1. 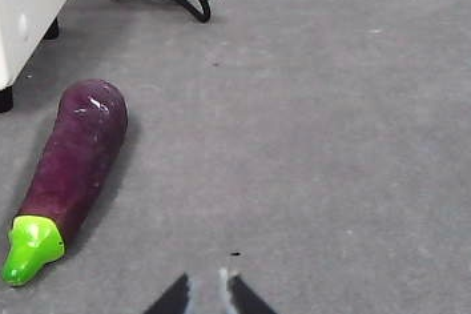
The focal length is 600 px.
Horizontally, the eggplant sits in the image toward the left.
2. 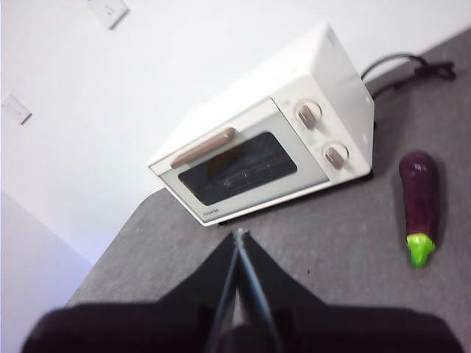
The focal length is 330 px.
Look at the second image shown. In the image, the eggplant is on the right.
